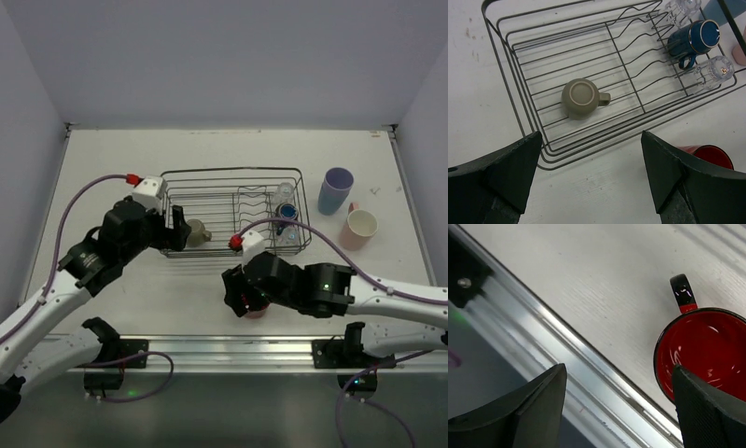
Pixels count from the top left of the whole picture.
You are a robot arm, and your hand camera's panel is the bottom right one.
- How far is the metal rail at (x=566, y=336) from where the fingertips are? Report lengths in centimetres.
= 18.9
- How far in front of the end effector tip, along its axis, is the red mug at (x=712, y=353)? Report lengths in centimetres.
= 8.4
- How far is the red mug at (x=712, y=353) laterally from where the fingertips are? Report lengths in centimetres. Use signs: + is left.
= -9.8
